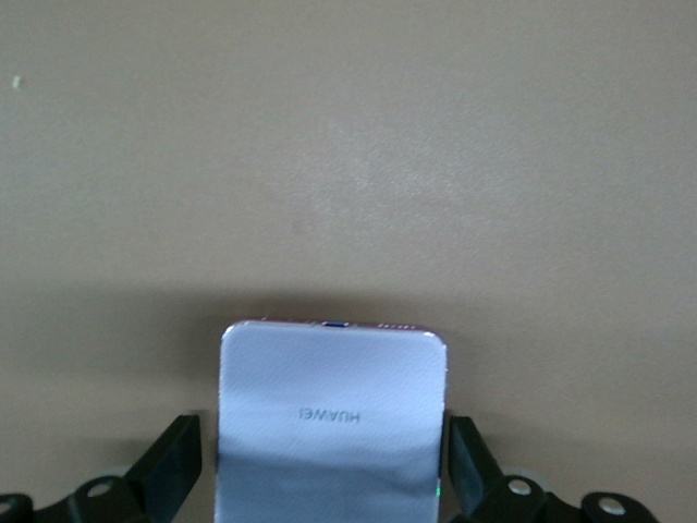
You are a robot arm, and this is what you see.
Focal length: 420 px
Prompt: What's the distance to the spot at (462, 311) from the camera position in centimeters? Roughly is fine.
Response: 15 centimetres

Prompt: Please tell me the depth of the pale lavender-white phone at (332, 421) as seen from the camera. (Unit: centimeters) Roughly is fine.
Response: 14 centimetres

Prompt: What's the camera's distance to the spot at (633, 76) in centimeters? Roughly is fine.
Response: 15 centimetres

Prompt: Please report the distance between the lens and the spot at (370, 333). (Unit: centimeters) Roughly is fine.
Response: 14 centimetres

